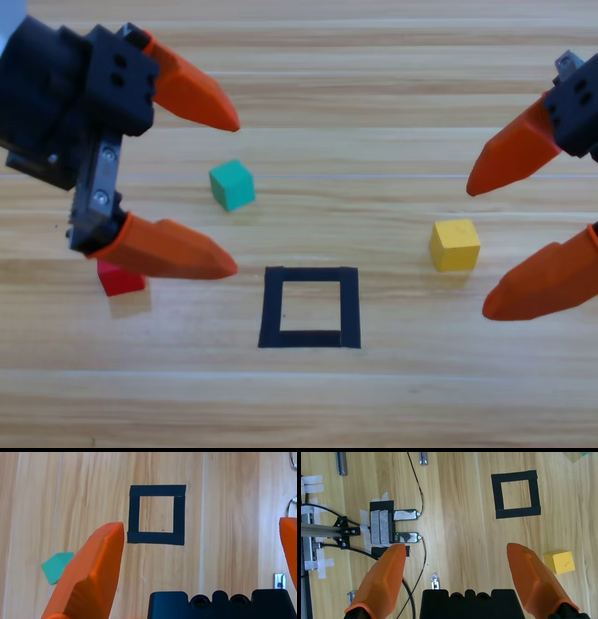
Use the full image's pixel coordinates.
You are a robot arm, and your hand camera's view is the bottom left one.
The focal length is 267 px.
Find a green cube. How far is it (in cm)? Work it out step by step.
Location: (57, 567)
Opposite edges: (46, 578), (62, 552)
Apparent size = √((62 - 46)² + (578 - 552)²) = 31 px
Actual size ≈ 5.1 cm
Distance = focal length × actual size / apparent size = 267 × 5.1 / 31 = 43.9 cm
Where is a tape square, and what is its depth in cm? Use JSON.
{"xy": [156, 536], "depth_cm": 45.3}
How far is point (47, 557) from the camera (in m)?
0.50
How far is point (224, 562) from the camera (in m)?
0.42
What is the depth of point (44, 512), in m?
0.52
